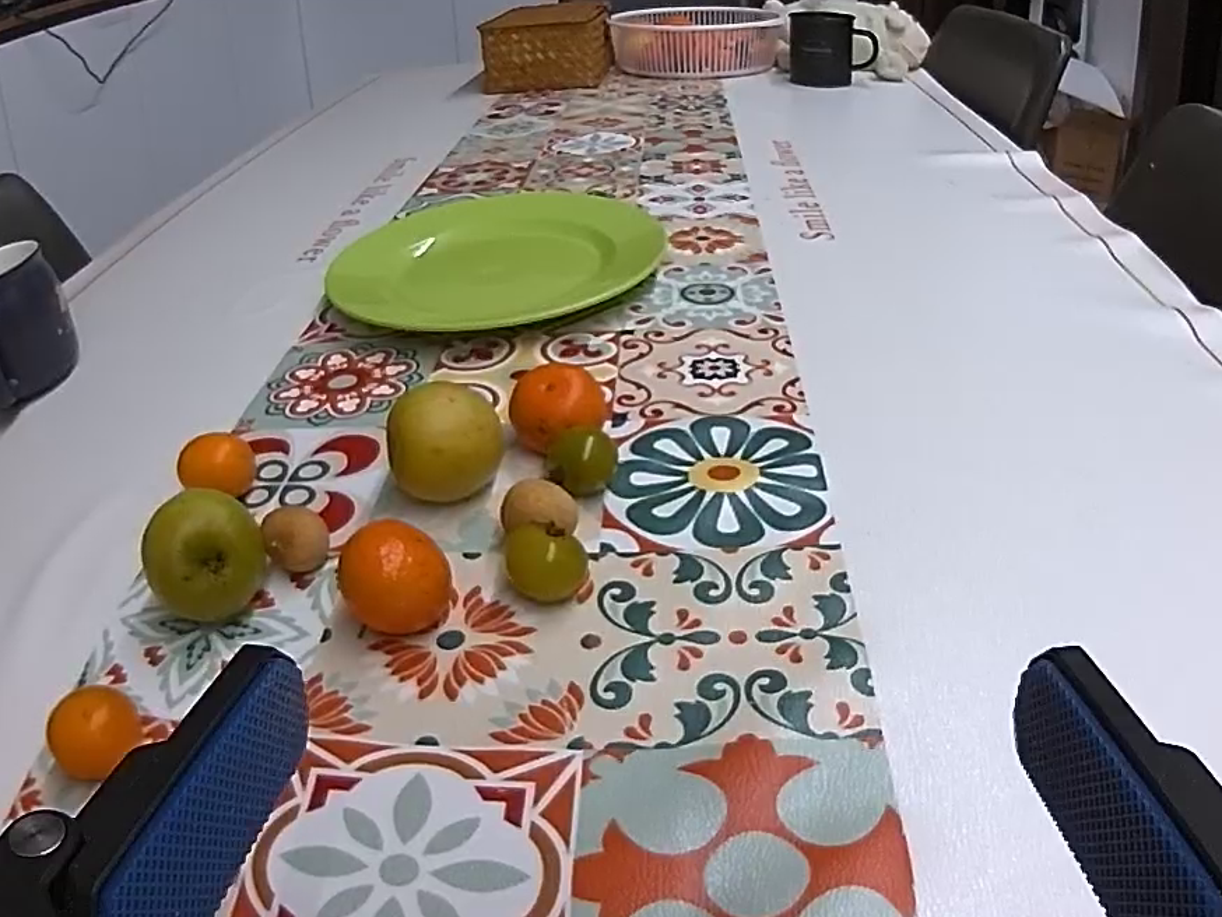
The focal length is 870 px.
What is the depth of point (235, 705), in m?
0.088
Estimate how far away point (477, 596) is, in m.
0.305
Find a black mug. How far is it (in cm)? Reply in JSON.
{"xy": [7, 325], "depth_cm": 41.3}
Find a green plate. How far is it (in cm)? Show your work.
Location: (536, 256)
Edge pixels: (326, 279), (664, 244)
Apparent size = √((664 − 326)² + (279 − 244)²) = 340 px
Physical size ≈ 21.8 cm
Distance = focal length × physical size ÷ apparent size = 870 × 21.8 ÷ 340 = 55.8 cm
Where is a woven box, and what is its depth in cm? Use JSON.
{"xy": [536, 48], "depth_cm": 106.8}
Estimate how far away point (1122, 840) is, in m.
0.074
